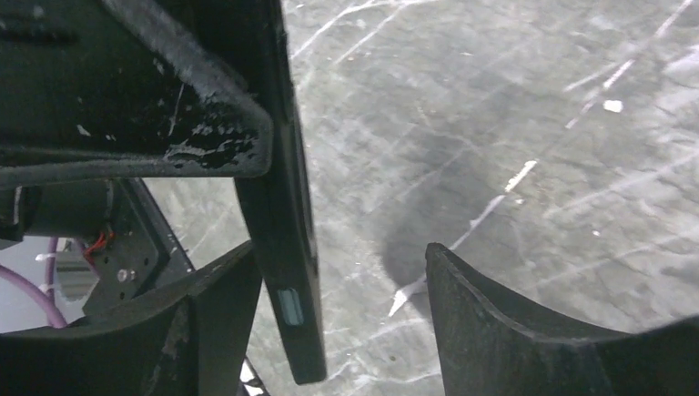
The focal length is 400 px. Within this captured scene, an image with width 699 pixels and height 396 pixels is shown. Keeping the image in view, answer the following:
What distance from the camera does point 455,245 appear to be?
0.686ft

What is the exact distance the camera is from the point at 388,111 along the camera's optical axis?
24.1cm

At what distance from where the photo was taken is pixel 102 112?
64 millimetres

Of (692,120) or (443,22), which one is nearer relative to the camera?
(692,120)

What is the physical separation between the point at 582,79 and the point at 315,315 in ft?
0.564

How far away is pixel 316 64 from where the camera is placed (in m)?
0.275

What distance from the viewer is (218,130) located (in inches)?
2.71

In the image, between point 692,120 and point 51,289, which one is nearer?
point 692,120

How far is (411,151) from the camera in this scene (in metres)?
0.230

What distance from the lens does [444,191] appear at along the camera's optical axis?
216mm

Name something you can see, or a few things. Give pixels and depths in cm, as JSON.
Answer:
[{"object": "phone case", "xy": [285, 214], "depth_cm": 8.9}]

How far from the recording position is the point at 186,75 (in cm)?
6.3

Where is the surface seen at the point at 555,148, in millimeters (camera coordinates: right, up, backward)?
(102, 24, -192)

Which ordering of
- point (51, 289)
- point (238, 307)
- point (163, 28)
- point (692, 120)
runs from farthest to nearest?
point (51, 289) → point (692, 120) → point (238, 307) → point (163, 28)

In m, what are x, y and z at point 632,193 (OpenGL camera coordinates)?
(0.127, 0.002, -0.173)

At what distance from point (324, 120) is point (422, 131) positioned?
7.1cm

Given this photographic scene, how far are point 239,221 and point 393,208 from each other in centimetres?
12.2

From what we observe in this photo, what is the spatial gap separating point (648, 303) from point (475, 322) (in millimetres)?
130
